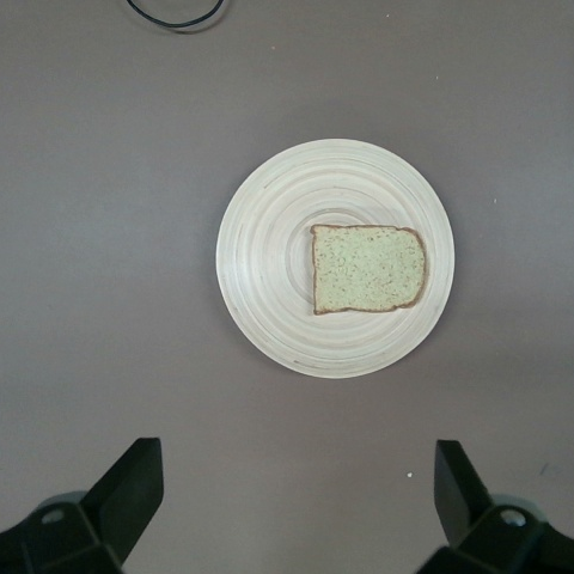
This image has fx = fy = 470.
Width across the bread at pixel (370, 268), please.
14.3 centimeters
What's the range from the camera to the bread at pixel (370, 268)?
59.4 centimeters
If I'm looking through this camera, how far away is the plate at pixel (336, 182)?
60.0 centimeters
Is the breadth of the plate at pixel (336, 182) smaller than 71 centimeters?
Yes
